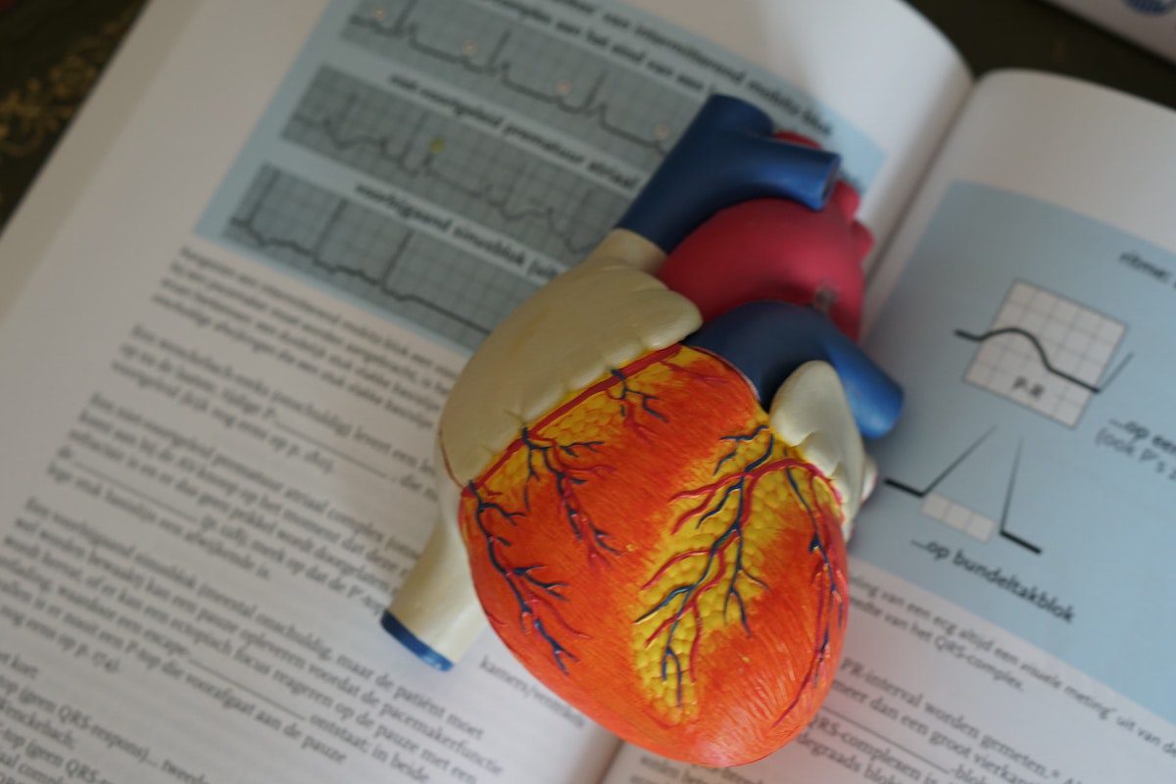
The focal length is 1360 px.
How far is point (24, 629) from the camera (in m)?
0.30
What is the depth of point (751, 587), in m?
0.23
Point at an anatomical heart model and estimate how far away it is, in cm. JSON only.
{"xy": [670, 459], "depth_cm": 23.0}
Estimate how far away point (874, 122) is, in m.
0.32
